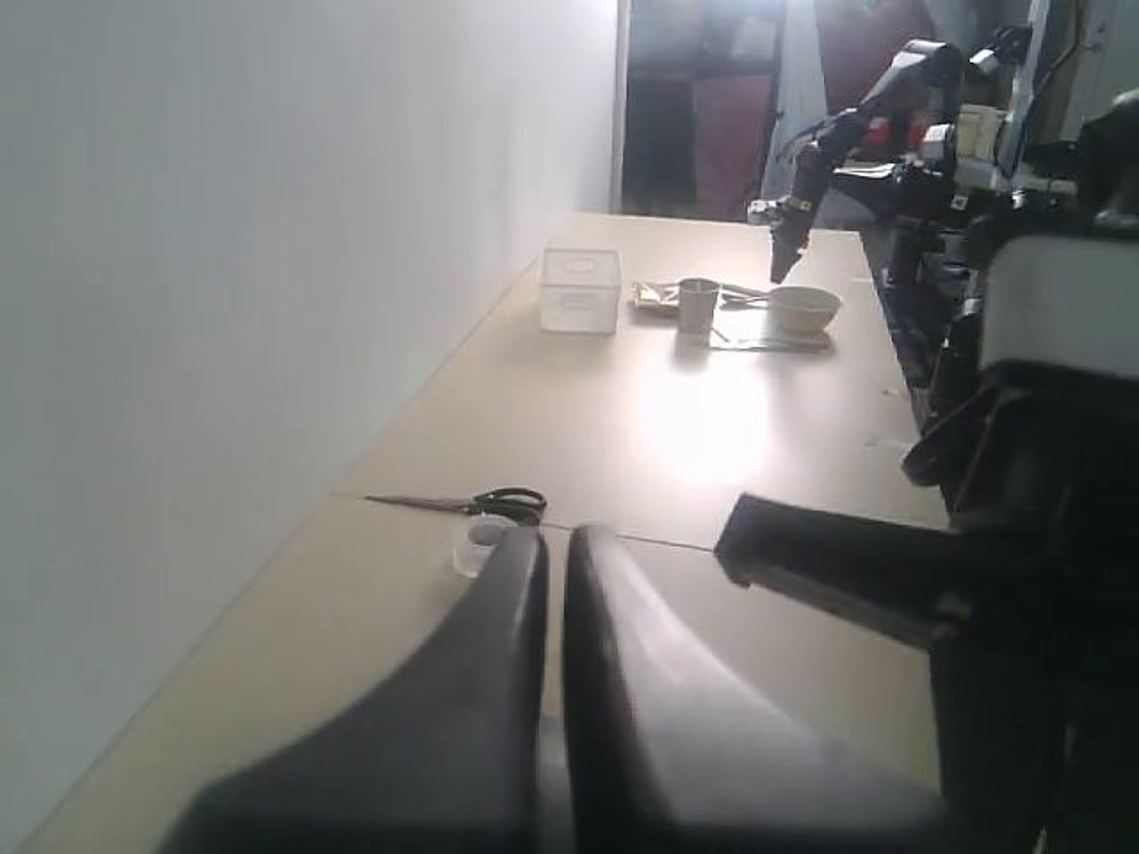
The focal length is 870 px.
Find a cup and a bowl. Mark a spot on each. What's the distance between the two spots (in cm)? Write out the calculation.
Cup: pixel (700, 303), depth ≈ 141.1 cm
Bowl: pixel (805, 312), depth ≈ 142.3 cm
Difference across the image ≈ 17.2 cm
Depth difference = 142.3 − 141.1 = 1.2 cm
Straight-line distance = √(difference across the image² + depth difference²) = √(17.2² + 1.2²) = 17.2 cm
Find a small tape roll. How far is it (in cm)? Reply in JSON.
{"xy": [472, 547], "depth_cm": 84.2}
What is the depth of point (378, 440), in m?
1.08
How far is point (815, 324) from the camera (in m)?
1.43
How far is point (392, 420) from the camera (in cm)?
110.6
